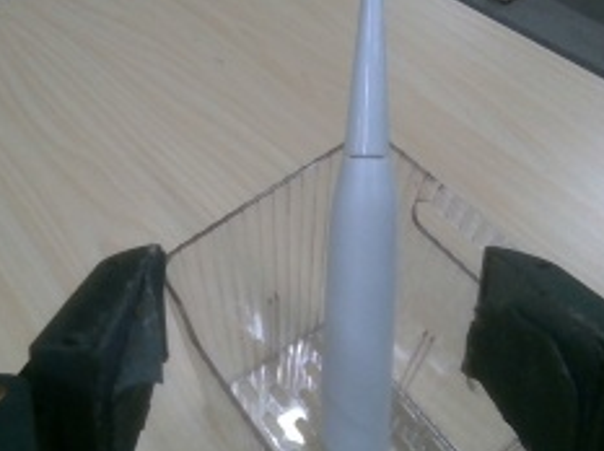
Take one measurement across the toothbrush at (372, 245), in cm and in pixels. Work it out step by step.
Real span: about 2.1 cm
Edge pixels: (330, 244), (395, 247)
Span in pixels = sqrt((395 - 330)^2 + (247 - 244)^2) = 65 px
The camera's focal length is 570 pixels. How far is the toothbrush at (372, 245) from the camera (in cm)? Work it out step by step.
Distance = focal length * real span / span in pixels = 570 * 2.1 / 65 = 18.4 cm
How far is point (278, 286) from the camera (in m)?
0.230
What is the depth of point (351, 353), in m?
0.188
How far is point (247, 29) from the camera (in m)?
0.438
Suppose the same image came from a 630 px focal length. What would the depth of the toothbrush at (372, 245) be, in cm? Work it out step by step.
Distance = focal length * real span / span in pixels = 630 * 2.1 / 65 = 20.4 cm
